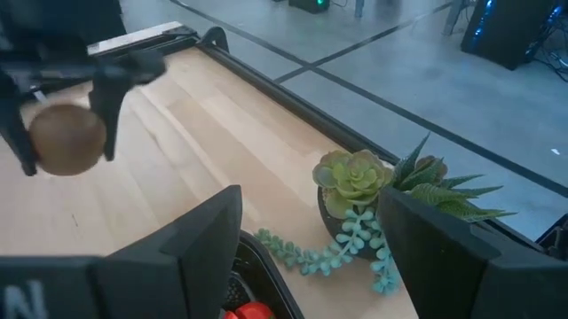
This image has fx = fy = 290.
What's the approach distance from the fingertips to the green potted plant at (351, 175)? 13.3 cm
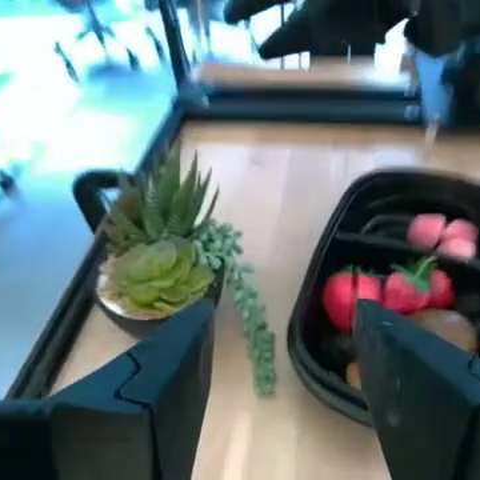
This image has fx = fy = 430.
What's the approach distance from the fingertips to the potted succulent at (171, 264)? 18.5 cm
